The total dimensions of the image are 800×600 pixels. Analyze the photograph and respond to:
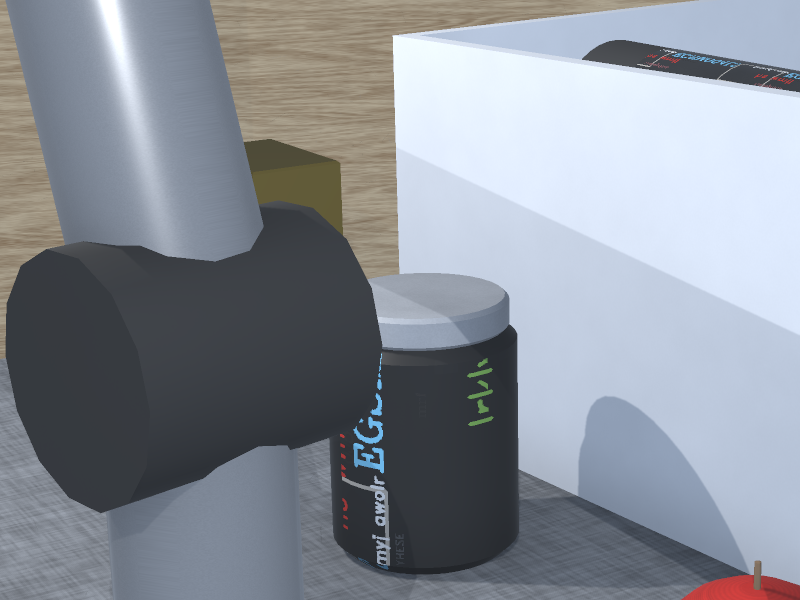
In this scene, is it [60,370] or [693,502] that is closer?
[60,370]

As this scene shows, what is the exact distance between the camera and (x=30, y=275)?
1.652ft

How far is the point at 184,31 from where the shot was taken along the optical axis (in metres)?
0.501

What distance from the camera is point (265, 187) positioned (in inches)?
103.56

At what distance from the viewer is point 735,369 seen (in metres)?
0.768

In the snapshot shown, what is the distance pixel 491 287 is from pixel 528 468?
0.467 feet

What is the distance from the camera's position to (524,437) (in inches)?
35.70

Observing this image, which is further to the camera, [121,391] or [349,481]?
[349,481]

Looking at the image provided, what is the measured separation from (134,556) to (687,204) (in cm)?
35.1

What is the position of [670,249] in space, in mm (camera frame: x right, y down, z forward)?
(123, -23, 788)

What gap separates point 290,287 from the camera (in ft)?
1.657

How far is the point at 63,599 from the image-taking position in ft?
2.553

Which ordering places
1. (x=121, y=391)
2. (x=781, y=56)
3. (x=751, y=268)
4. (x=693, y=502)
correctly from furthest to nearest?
(x=781, y=56) → (x=693, y=502) → (x=751, y=268) → (x=121, y=391)

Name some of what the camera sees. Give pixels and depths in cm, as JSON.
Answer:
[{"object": "jar", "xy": [433, 431], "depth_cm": 76.8}]

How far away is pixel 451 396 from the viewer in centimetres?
76.5

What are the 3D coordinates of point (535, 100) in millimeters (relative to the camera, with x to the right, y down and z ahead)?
(67, -98, 849)

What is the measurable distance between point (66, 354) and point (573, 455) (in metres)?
0.425

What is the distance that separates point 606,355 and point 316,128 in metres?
2.874
